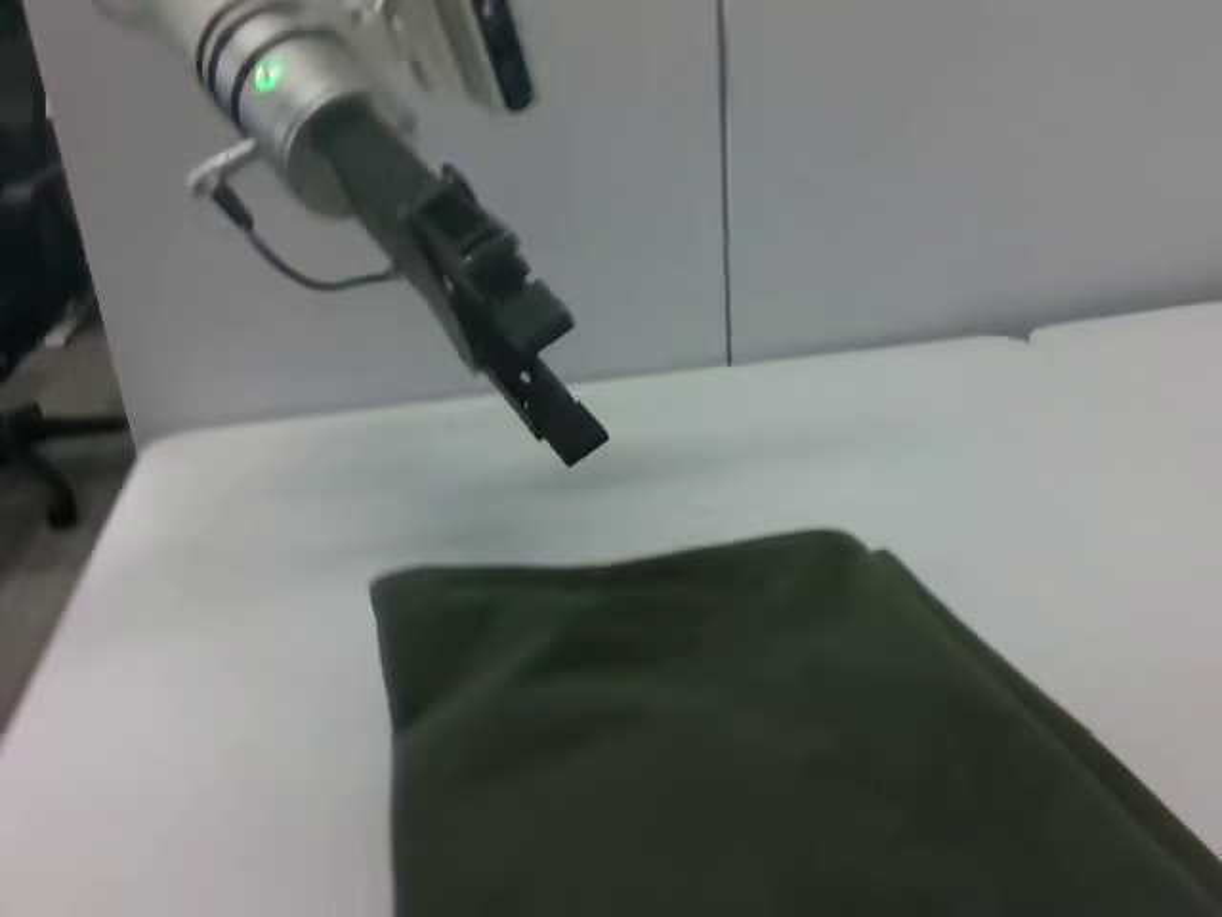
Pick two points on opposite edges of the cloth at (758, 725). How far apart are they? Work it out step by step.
True size ≈ 24.5 cm
Opposite edges: (394, 725), (1077, 725)
Apparent size = 1077 − 394 = 683 px
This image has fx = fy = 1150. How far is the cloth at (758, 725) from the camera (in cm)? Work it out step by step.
Distance = focal length × true size / apparent size = 1150 × 24.5 / 683 = 41.3 cm
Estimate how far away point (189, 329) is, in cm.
74.3
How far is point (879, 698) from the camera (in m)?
0.426
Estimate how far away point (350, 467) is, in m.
0.690
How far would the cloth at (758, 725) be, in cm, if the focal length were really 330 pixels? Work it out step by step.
Distance = focal length × true size / apparent size = 330 × 24.5 / 683 = 11.8 cm
